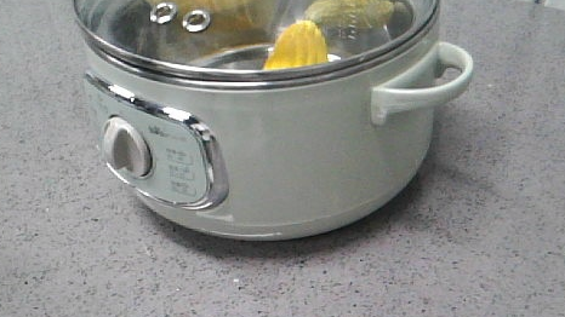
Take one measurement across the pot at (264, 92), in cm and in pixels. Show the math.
Actual size ≈ 22.9 cm
Edge pixels: (86, 93), (461, 93)
Size in the image = 461 - 86 = 375 px
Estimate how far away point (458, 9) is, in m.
0.689
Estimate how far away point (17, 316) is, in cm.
38.1
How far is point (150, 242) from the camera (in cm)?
42.6
